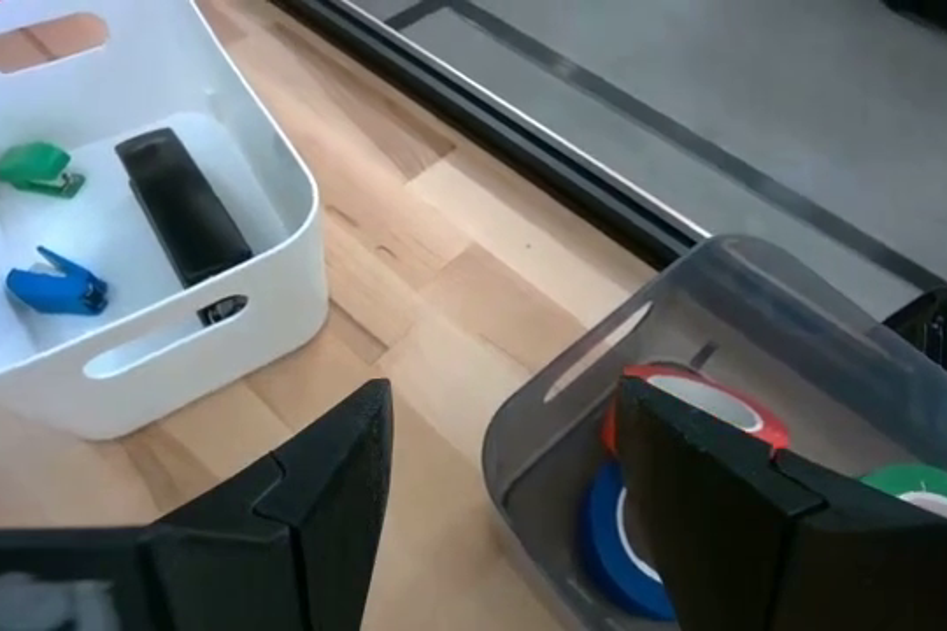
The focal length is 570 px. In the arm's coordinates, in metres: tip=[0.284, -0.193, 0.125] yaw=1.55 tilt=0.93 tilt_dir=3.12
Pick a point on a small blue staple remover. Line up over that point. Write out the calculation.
Small blue staple remover: pixel (69, 291)
Spot straight below the gripper: (488, 549)
Gap right in the picture ≈ -0.186 m
Gap up in the picture ≈ 0.102 m
Picture right, in the arm's axes = (cos(yaw), sin(yaw)) = (cos(1.55), sin(1.55)) = (0.021, 1.000)
Picture up, in the arm's axes = (-sin(yaw), cos(yaw)) = (-1.000, 0.021)
Move = gap right * picture right + gap up * picture up = -0.186 * (0.021, 1.000) + 0.102 * (-1.000, 0.021) = (-0.106, -0.184) m
New position = tip + move = (0.284, -0.193) + (-0.106, -0.184) = (0.178, -0.377) m
Distance to move = sqrt((-0.106)^2 + (-0.184)^2) = 0.212 m
Lined up before the move (within 0.02 m)? 0.212 >= 0.02, so no
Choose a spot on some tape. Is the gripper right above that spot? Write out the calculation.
Tape: pixel (626, 577)
Spot straight below the gripper: (488, 549)
Gap right in the picture ≈ 0.047 m
Gap up in the picture ≈ -0.013 m
Picture right, in the arm's axes = (cos(yaw), sin(yaw)) = (cos(1.55), sin(1.55)) = (0.021, 1.000)
Picture up, in the arm's axes = (-sin(yaw), cos(yaw)) = (-1.000, 0.021)
Move = gap right * picture right + gap up * picture up = 0.047 * (0.021, 1.000) + (-0.013) * (-1.000, 0.021) = (0.014, 0.047) m
New position = tip + move = (0.284, -0.193) + (0.014, 0.047) = (0.298, -0.146) m
Distance to move = sqrt(0.014^2 + 0.047^2) = 0.049 m
Lined up (within 0.02 m)? 0.049 >= 0.02, so no
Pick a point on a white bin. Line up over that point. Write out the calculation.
White bin: pixel (81, 388)
Spot straight below the gripper: (488, 549)
Gap right in the picture ≈ -0.141 m
Gap up in the picture ≈ 0.040 m
Picture right, in the arm's axes = (cos(yaw), sin(yaw)) = (cos(1.55), sin(1.55)) = (0.021, 1.000)
Picture up, in the arm's axes = (-sin(yaw), cos(yaw)) = (-1.000, 0.021)
Move = gap right * picture right + gap up * picture up = -0.141 * (0.021, 1.000) + 0.040 * (-1.000, 0.021) = (-0.043, -0.140) m
New position = tip + move = (0.284, -0.193) + (-0.043, -0.140) = (0.241, -0.333) m
Distance to move = sqrt((-0.043)^2 + (-0.140)^2) = 0.146 m
Lined up before the move (within 0.02 m)? 0.146 >= 0.02, so no
